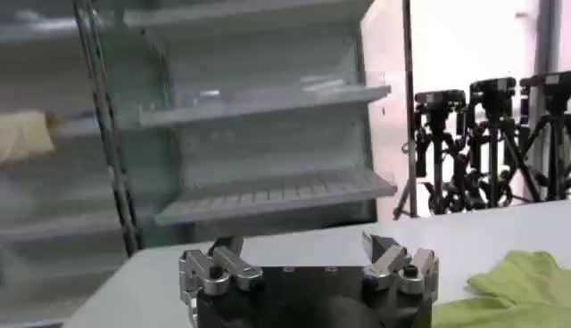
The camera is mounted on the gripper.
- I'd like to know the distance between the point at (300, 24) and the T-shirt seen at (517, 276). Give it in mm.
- 1151 mm
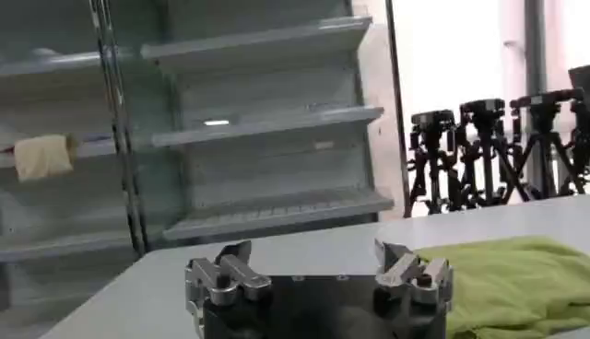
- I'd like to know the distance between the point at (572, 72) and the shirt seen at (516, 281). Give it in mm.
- 2038 mm
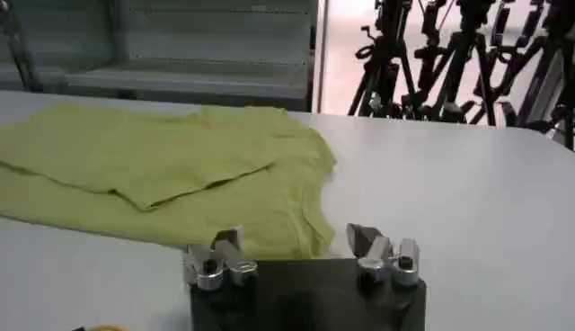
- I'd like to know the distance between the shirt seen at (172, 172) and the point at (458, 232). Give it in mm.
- 301 mm
